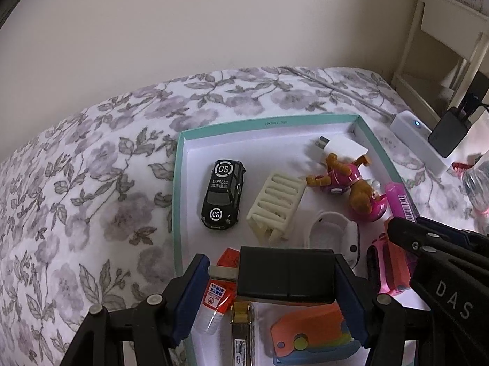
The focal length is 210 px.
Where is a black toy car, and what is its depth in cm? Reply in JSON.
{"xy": [220, 207], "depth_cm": 18.8}
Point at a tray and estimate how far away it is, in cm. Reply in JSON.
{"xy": [266, 146], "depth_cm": 25.2}
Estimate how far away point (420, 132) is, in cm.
25.0
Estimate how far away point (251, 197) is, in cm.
21.6
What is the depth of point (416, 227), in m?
0.11
